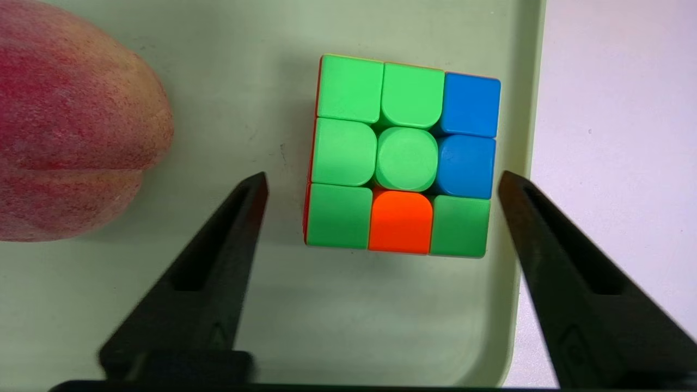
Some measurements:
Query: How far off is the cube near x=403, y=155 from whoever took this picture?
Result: Around 10.3 cm
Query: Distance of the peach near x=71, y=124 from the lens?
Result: Around 8.6 cm
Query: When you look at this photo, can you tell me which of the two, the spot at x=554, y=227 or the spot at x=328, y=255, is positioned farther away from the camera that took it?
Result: The spot at x=328, y=255
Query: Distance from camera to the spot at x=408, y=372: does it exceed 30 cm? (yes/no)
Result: No
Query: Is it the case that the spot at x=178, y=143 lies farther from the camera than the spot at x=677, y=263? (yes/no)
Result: No
